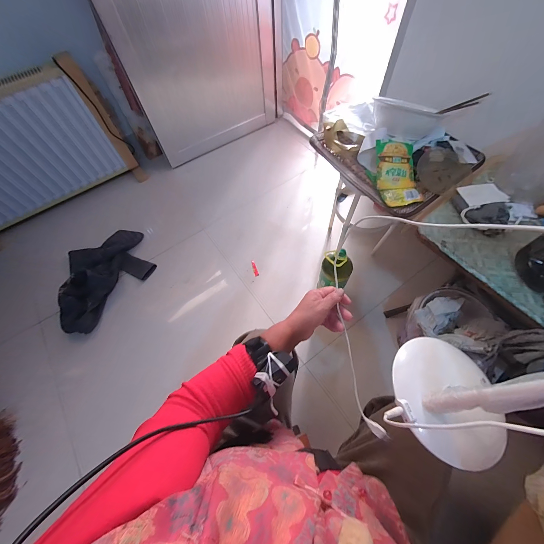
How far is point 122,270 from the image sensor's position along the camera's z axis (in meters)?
1.179

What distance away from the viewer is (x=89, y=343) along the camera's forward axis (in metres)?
1.154

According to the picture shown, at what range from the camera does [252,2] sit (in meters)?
1.153

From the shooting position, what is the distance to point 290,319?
435mm

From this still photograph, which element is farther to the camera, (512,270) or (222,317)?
(222,317)

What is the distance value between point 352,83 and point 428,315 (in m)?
1.135

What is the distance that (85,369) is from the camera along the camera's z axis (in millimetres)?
1154

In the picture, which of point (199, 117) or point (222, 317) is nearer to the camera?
point (222, 317)

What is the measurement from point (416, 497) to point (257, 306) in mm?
722

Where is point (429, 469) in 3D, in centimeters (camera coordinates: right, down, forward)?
(27.2, 34.2, 43.1)

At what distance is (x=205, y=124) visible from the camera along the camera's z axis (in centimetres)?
150.0

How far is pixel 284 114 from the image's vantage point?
1.681m

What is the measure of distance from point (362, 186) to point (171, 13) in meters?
1.135

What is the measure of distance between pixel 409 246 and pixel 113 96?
1.656m

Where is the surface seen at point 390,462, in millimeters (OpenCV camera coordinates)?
(215, 344, 451)

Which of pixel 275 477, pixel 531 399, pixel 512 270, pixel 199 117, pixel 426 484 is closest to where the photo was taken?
pixel 531 399

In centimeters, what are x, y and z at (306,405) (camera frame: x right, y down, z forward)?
(11.8, 46.2, 85.9)

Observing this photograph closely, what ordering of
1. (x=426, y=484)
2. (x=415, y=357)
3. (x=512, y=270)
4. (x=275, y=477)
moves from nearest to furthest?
(x=275, y=477) → (x=415, y=357) → (x=426, y=484) → (x=512, y=270)

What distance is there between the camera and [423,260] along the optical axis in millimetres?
1027

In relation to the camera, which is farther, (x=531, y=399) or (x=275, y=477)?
(x=275, y=477)

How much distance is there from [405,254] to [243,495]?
106.5 cm

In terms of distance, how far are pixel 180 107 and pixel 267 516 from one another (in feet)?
5.421

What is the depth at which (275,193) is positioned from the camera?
1.384 meters
